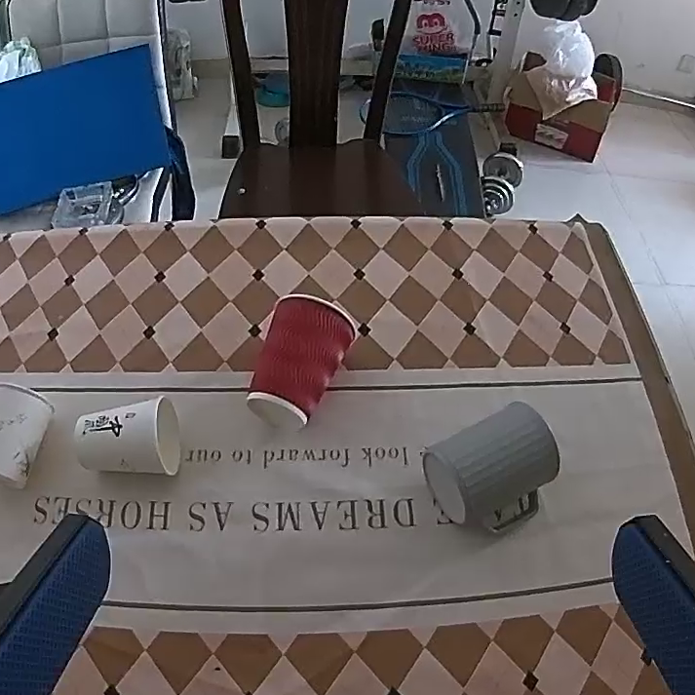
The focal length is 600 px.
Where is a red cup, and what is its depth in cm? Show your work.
Location: (299, 359)
Edge pixels: (262, 343), (333, 378)
Apparent span = sqrt((333 - 262)^2 + (378 - 343)^2) = 79 px
Real span ≈ 7.6 cm
Depth = focal length * real span / apparent span = 600 * 7.6 / 79 = 57.7 cm
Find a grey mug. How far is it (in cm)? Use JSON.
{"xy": [493, 466], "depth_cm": 50.2}
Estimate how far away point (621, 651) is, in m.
0.474
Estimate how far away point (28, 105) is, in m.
1.087
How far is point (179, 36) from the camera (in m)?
2.169
